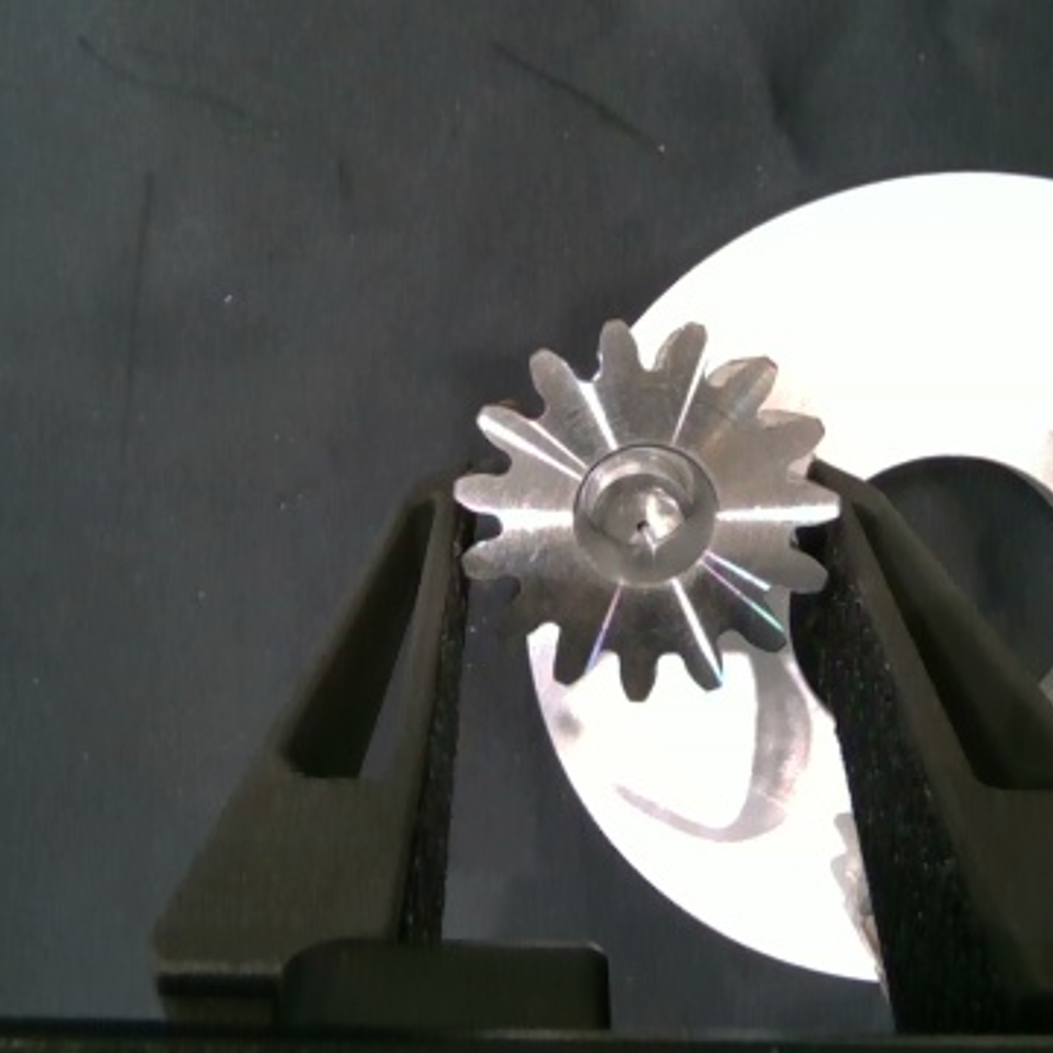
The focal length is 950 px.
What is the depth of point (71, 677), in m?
0.170
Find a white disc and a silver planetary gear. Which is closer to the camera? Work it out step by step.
White disc: pixel (928, 293), depth ~ 14.5 cm
Silver planetary gear: pixel (650, 501), depth ~ 10.6 cm
Depths: 10.6 < 14.5
Closer to the camera: silver planetary gear
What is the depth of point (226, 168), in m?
0.154
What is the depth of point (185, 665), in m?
0.168
